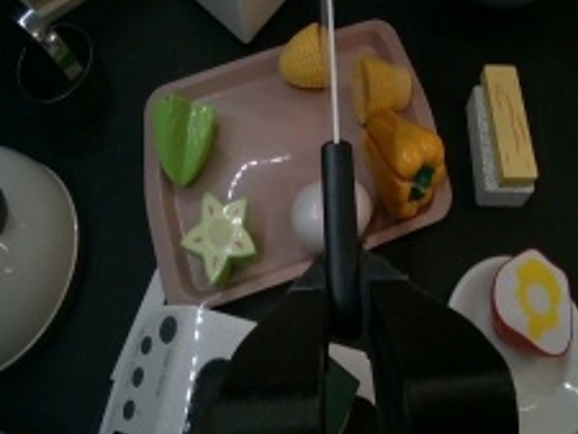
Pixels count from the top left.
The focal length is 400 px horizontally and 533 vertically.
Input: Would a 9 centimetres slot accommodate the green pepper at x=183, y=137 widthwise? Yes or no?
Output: yes
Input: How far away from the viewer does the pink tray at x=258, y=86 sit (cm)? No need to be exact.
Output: approximately 30 centimetres
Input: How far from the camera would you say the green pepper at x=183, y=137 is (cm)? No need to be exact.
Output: approximately 27 centimetres
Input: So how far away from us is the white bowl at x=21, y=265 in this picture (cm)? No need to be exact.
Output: approximately 23 centimetres
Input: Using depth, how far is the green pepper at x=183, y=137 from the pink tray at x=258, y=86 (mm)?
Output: approximately 63 millimetres
